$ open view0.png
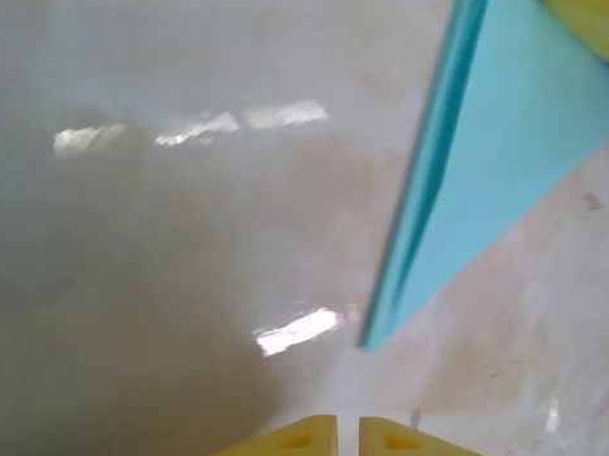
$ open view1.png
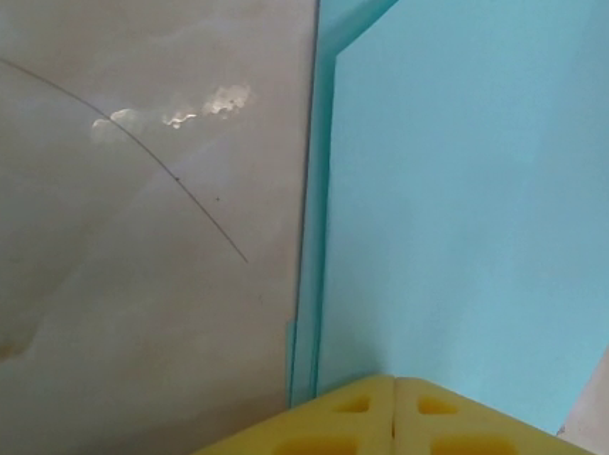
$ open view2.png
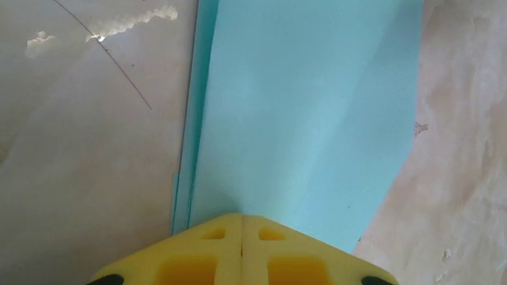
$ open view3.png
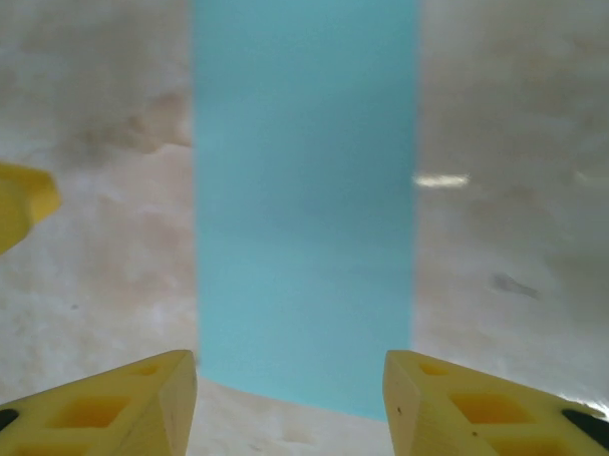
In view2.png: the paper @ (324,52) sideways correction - right 2.3 centimetres
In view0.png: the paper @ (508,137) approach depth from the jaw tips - 6.5 centimetres
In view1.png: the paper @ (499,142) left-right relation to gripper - right
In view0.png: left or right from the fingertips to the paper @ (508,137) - right
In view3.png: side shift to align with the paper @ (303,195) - right 0.6 centimetres
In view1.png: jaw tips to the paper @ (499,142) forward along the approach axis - 3.1 centimetres
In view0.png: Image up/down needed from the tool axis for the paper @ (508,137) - up
